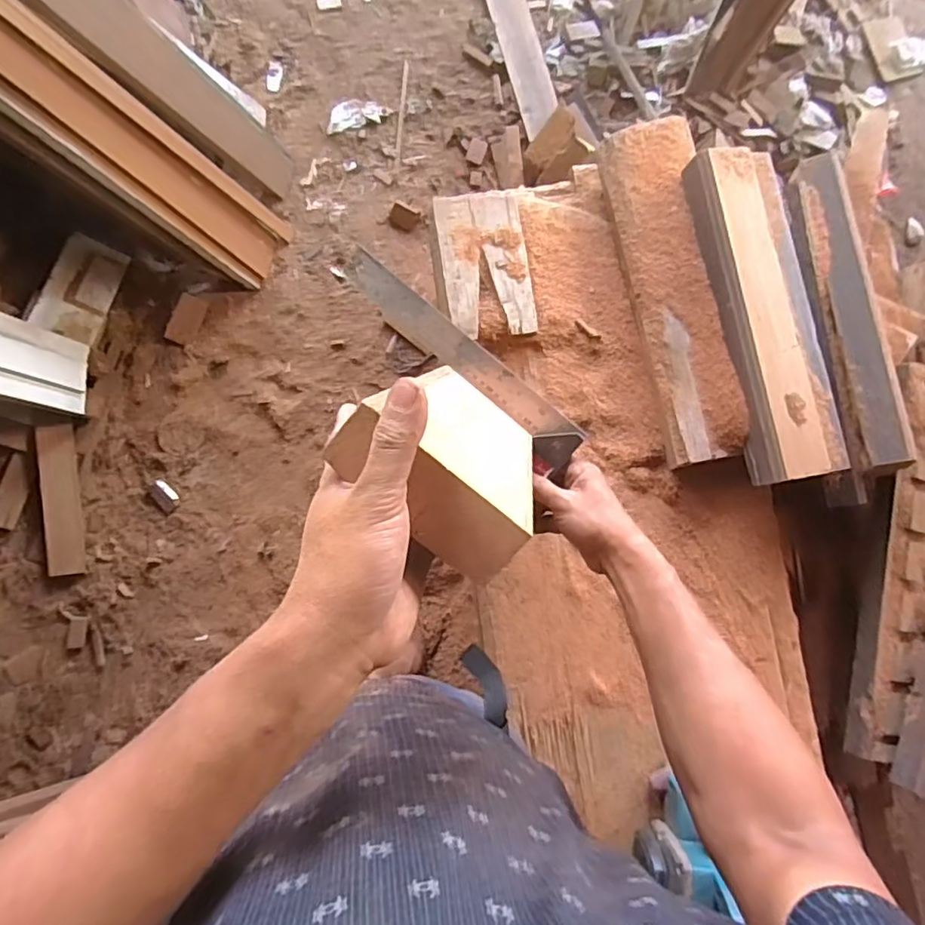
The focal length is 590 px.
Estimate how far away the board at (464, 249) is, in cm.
81.2
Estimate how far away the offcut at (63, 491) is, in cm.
129.4
